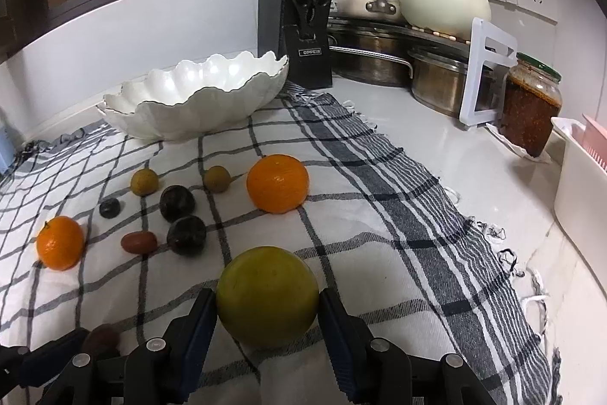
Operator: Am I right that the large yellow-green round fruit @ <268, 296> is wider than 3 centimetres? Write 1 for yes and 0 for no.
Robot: 1
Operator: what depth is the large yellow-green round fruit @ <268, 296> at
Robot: 10.0 centimetres
